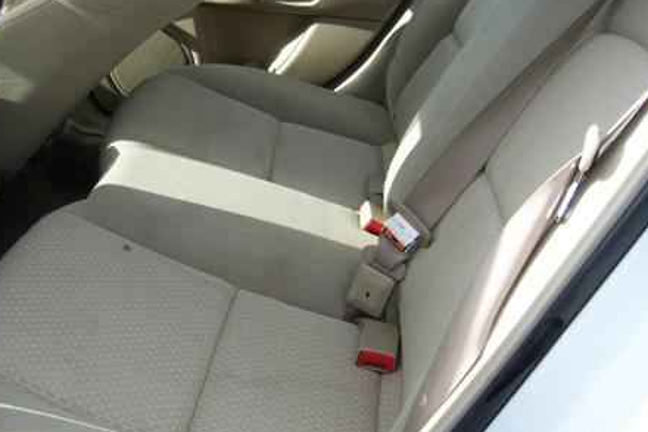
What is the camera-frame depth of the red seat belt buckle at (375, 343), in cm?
115.0
